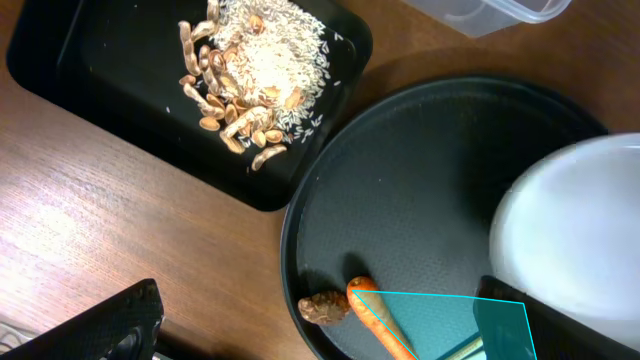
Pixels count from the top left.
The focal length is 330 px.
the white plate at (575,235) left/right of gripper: right
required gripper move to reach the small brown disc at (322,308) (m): 0.003 to the right, 0.190 down, 0.170 forward
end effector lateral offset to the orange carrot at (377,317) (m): 0.058 to the right
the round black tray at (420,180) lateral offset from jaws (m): 0.101 to the right
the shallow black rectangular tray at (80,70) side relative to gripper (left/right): left
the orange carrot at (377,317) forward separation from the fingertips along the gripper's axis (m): 0.164
